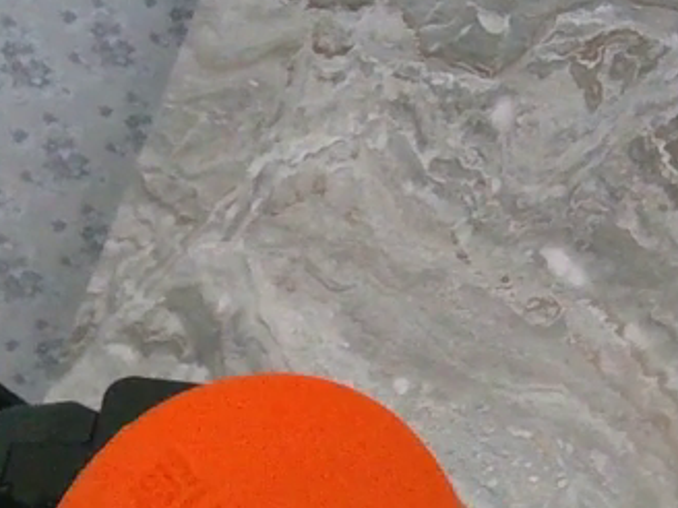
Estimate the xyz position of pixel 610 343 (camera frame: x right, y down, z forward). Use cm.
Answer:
(13.4, 4.4, 38.9)

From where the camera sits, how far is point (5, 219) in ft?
2.368

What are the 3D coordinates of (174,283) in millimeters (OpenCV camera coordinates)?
(-127, 24, 632)

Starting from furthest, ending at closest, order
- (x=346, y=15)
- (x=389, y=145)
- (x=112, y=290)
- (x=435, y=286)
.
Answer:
(x=112, y=290) → (x=346, y=15) → (x=389, y=145) → (x=435, y=286)

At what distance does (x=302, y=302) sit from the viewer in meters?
0.536

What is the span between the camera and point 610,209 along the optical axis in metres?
0.415

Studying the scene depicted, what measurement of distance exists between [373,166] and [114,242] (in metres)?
0.279

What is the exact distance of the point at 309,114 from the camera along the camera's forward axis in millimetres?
600

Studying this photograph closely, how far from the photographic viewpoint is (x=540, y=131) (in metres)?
0.462

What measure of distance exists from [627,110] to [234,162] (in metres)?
0.313

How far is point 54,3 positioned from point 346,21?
286 millimetres

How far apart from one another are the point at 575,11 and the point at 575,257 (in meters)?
0.155

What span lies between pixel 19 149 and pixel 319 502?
707mm

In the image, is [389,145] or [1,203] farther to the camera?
[1,203]

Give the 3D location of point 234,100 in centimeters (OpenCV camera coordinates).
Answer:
(-8.4, -12.4, 66.8)

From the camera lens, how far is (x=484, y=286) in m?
0.449

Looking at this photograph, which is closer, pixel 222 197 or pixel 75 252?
pixel 222 197

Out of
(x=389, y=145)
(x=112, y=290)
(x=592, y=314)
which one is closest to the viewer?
(x=592, y=314)

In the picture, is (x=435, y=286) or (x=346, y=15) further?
(x=346, y=15)

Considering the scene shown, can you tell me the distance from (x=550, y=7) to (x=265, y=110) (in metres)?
0.237

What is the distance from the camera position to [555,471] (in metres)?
0.383

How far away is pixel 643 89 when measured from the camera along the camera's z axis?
1.406 ft

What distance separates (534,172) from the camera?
0.454 meters
